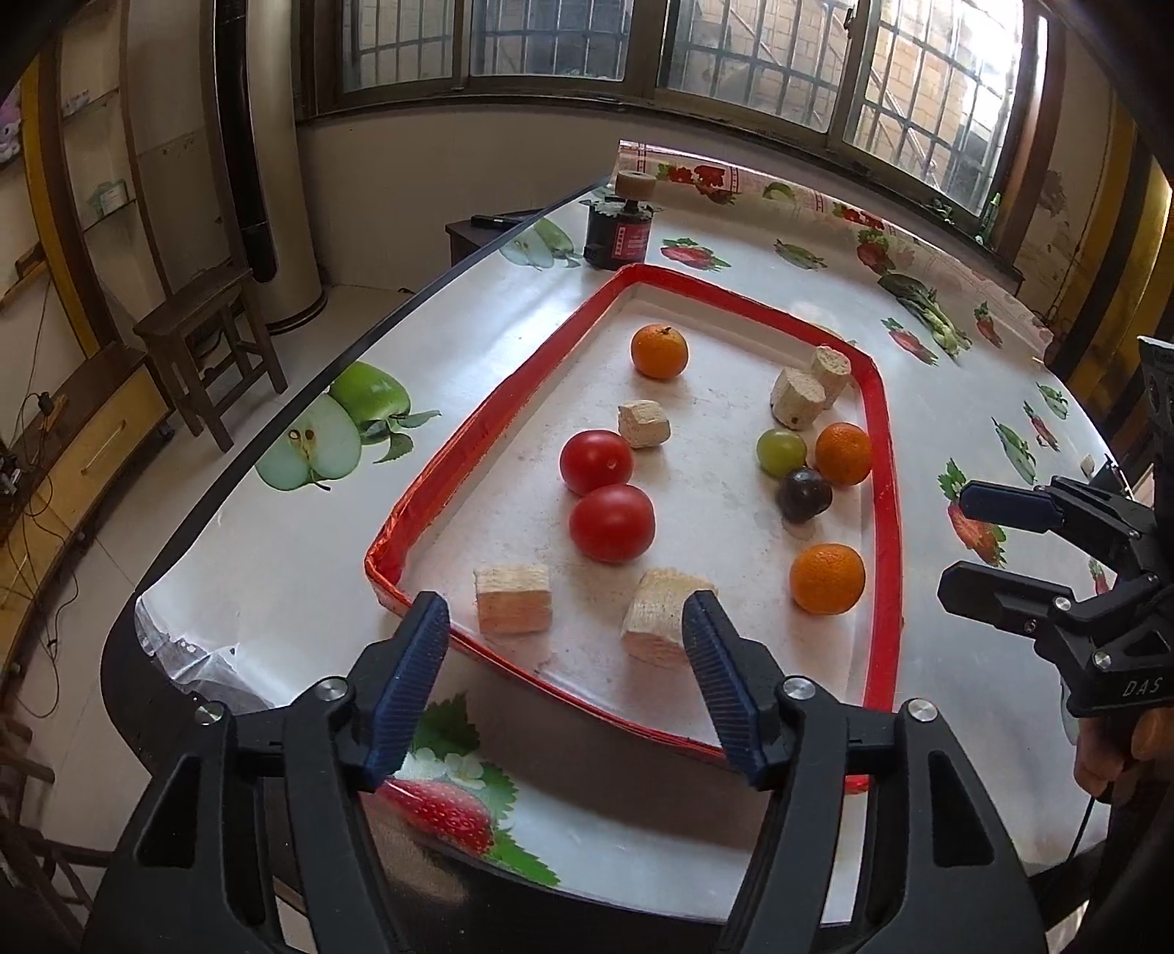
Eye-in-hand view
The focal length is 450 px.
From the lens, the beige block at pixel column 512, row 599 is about 15.5 cm away.
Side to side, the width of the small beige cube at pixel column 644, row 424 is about 2.6 cm.
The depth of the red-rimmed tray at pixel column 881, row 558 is 17.9 cm.
